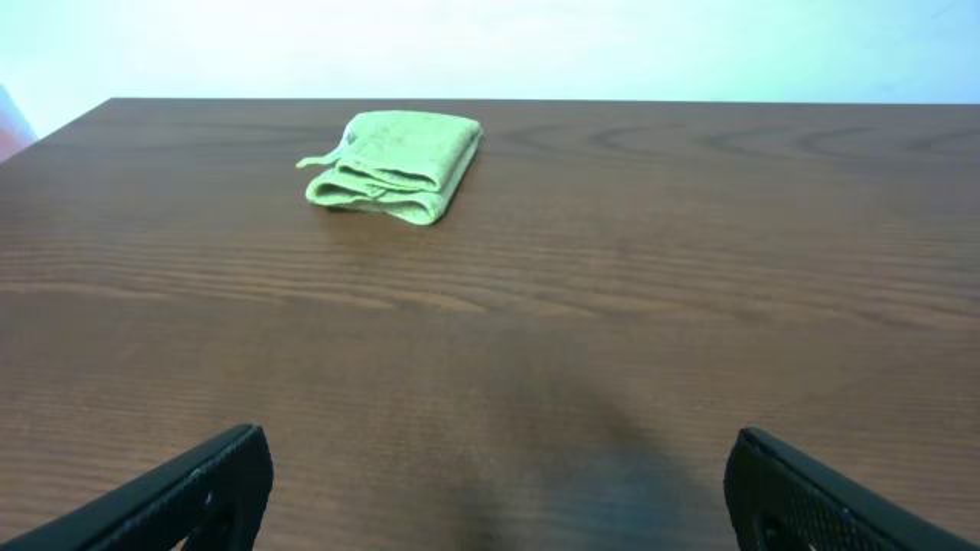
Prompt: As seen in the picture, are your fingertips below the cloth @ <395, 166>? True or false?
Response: true

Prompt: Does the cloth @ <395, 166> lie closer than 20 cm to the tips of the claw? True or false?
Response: false

